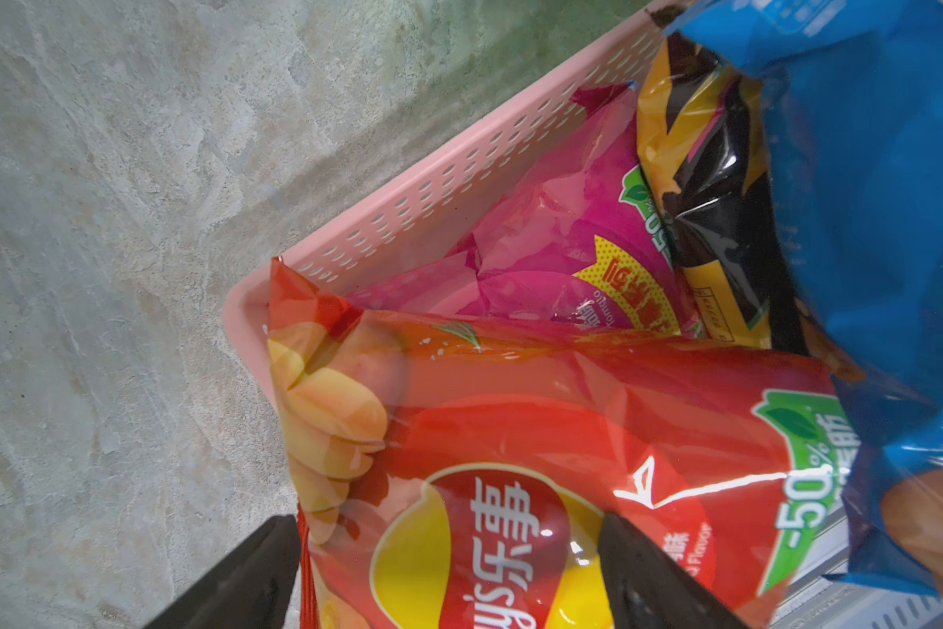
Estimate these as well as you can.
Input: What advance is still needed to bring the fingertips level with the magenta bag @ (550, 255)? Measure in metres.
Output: 0.094 m
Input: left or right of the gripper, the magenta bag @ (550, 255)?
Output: right
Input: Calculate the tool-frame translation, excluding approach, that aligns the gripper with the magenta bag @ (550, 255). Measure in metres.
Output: 0.044 m to the right / 0.043 m up
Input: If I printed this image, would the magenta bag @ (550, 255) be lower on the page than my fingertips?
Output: no
